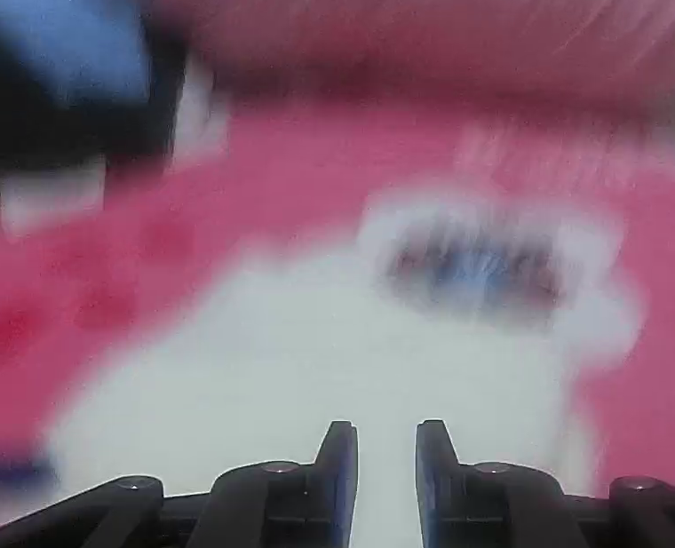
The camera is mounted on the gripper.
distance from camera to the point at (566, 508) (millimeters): 80
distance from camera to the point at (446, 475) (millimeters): 98
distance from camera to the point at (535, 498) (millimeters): 84
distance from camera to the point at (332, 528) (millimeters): 88
